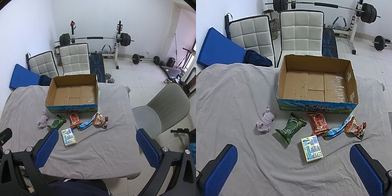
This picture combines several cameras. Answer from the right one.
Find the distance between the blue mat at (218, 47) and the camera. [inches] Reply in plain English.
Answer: From the lens, the blue mat at (218, 47) is about 33.1 in away.
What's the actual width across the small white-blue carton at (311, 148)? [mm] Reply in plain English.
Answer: Measured across, the small white-blue carton at (311, 148) comes to 64 mm.
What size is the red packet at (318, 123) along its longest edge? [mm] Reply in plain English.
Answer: The overall length of the red packet at (318, 123) works out to 91 mm.
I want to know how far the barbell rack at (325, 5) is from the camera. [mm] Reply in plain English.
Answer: The barbell rack at (325, 5) has a depth from the camera of 1509 mm.
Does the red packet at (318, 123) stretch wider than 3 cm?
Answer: yes
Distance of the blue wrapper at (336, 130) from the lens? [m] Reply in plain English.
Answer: From the lens, the blue wrapper at (336, 130) is about 0.547 m away.
